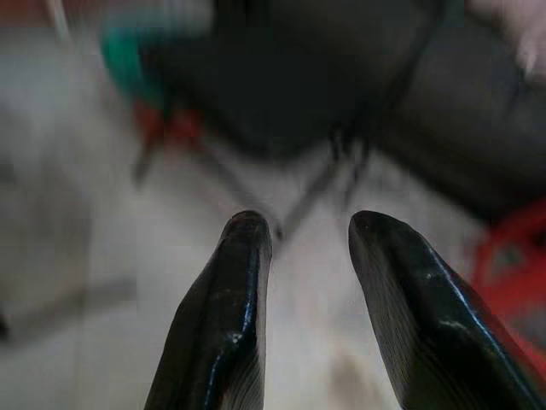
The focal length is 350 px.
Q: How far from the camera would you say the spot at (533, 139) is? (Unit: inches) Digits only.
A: 38.2
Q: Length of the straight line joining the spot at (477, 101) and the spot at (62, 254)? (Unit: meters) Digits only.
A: 1.145
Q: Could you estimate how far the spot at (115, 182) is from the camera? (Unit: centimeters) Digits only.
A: 90.5
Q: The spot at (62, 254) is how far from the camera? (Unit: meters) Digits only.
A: 0.780
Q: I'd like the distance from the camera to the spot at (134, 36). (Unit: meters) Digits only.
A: 0.898
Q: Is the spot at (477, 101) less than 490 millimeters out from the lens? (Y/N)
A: N
